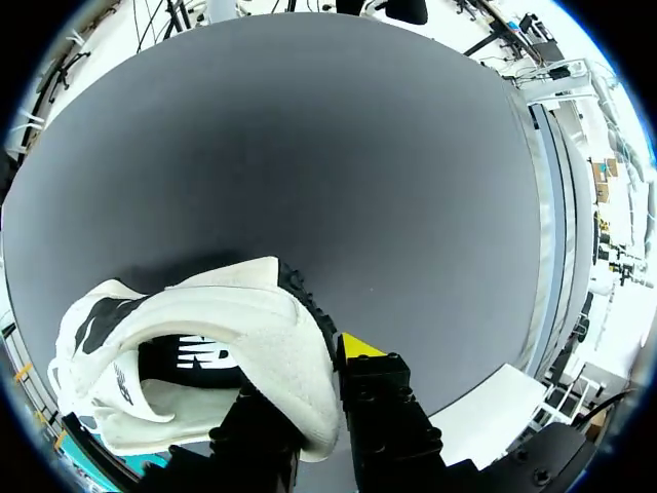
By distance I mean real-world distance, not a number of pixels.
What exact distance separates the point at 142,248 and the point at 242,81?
20.4 cm

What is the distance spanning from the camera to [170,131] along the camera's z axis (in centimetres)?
15.6

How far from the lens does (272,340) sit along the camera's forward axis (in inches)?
3.05

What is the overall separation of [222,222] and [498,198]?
1.254ft

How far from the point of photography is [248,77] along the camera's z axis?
167 mm

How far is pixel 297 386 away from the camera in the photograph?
6.8 centimetres

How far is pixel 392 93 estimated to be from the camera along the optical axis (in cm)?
20.4

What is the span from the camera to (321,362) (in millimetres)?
83

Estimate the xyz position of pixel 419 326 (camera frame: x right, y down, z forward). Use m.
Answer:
(0.115, 0.092, 0.241)

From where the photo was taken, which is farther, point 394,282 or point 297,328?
point 394,282

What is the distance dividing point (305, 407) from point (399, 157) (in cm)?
23.6

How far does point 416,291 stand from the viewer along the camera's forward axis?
0.234 meters

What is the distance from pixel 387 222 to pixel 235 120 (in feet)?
0.616

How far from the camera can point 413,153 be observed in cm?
21.7

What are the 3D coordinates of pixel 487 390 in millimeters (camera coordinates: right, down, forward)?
(322, 279, 277)

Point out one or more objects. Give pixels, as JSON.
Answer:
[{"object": "shoe", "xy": [206, 339]}]

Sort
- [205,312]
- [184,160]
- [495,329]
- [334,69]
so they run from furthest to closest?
[495,329] > [334,69] > [184,160] > [205,312]

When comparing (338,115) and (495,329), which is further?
(495,329)
